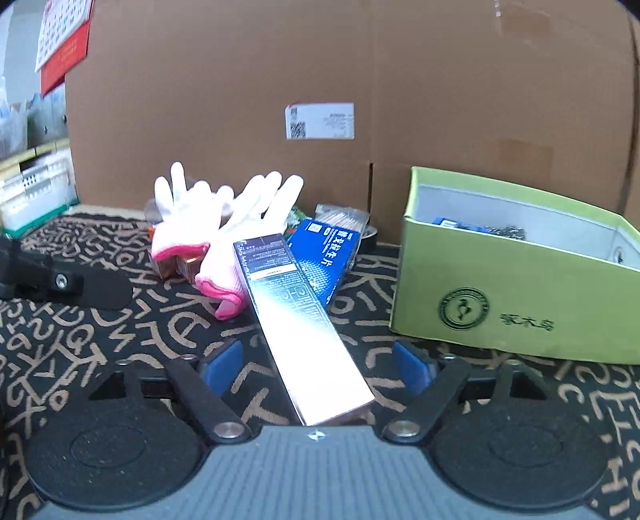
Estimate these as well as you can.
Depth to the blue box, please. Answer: Roughly 0.248 m
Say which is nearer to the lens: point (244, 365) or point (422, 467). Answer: Point (422, 467)
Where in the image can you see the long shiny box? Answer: (300, 320)
